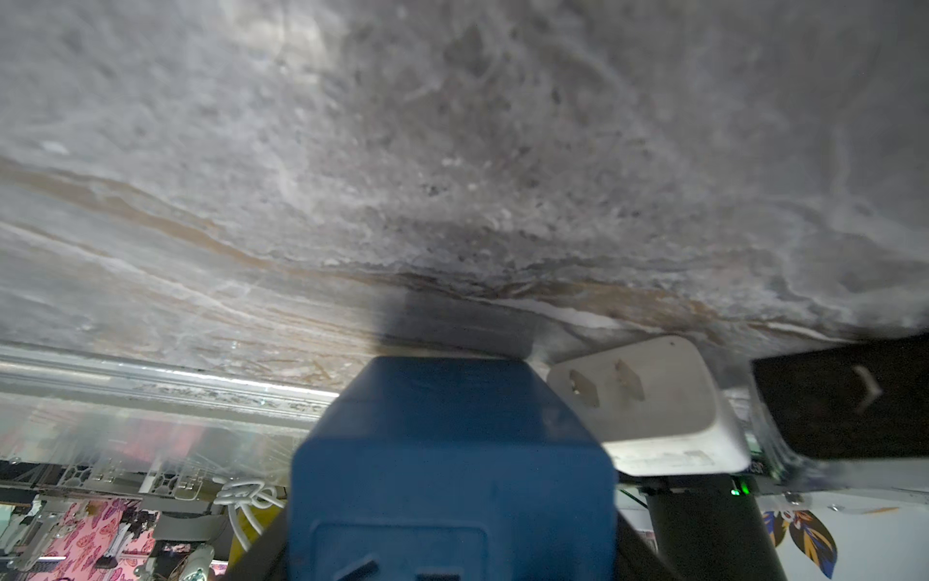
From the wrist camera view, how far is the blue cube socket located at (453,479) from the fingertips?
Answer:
The gap is 3.9 cm.
